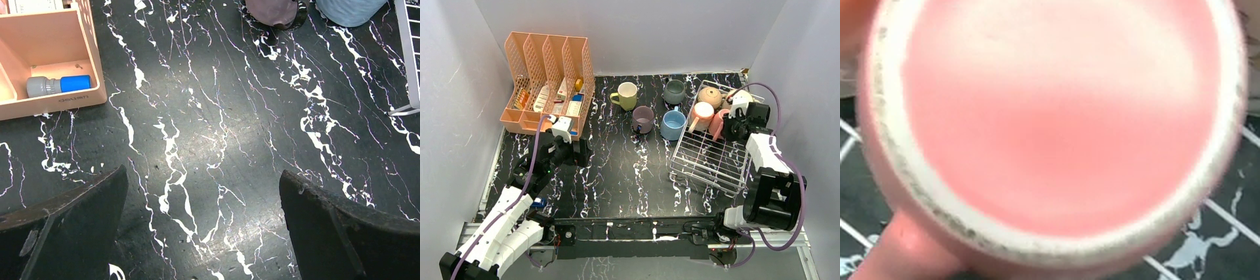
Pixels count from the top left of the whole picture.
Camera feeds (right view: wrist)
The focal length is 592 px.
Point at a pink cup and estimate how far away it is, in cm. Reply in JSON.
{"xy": [1056, 83], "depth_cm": 9.0}
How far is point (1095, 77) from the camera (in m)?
0.090
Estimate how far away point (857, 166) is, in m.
0.239
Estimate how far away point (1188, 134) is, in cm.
9.0
